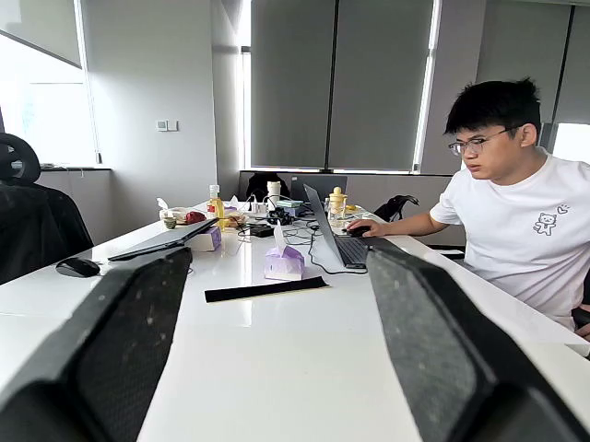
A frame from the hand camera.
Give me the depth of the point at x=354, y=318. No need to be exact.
The depth is 0.53 metres.
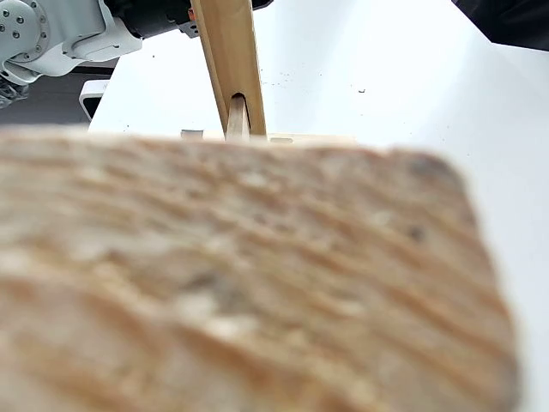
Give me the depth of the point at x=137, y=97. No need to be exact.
The depth is 0.39 metres.
